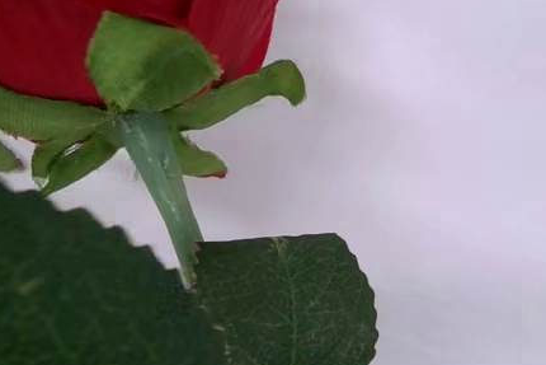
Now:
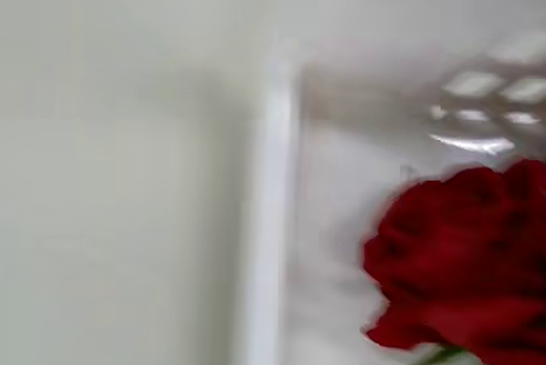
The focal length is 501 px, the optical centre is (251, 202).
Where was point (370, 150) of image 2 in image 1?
out of view
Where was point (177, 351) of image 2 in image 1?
out of view
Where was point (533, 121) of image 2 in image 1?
out of view
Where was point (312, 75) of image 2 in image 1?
out of view
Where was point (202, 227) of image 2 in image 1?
out of view
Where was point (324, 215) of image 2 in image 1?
out of view
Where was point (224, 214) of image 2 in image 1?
out of view
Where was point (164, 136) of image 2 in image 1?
out of view
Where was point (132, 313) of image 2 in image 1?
out of view
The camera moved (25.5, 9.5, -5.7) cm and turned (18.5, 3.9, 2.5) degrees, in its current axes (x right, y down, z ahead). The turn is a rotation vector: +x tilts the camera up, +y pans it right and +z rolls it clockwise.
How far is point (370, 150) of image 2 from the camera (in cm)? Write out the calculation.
Same point in image 1: out of view, so can't triangulate
Depth ≈ 23.3 cm
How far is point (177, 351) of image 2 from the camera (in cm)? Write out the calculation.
Same point in image 1: out of view, so can't triangulate
Depth ≈ 23.1 cm
